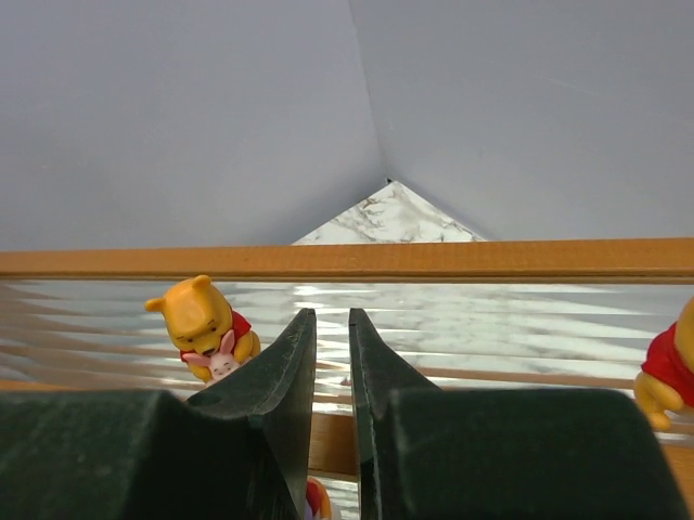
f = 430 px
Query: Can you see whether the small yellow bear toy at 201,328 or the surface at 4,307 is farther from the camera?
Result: The surface at 4,307
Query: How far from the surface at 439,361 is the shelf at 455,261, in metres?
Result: About 0.043 m
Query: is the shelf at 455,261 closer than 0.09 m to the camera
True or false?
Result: False
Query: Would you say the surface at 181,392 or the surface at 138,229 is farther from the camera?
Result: The surface at 138,229
